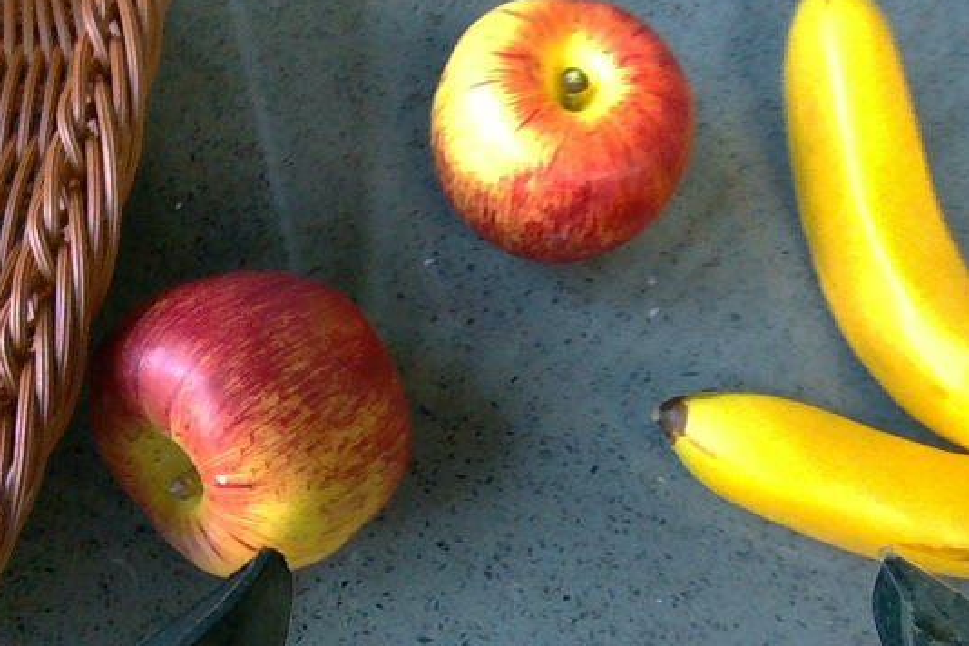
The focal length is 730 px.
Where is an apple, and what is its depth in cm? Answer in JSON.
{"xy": [249, 409], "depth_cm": 14.5}
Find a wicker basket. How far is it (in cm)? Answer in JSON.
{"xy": [44, 60], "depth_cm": 21.8}
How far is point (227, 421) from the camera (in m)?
0.145
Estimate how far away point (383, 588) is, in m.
0.215
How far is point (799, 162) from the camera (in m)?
0.258
